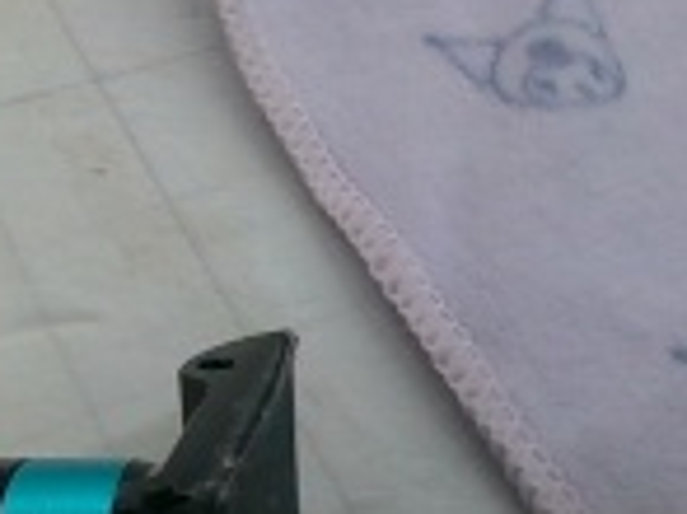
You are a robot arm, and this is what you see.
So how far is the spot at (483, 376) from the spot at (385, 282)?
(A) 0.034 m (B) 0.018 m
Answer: (B)
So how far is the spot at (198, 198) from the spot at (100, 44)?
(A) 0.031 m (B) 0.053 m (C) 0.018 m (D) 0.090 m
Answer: (A)
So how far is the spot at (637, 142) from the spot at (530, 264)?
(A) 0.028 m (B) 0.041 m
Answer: (A)
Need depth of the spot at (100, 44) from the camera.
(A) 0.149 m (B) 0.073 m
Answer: (A)
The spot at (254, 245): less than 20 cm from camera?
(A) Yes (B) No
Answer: (A)
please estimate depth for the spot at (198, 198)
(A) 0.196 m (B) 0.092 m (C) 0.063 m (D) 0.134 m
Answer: (D)
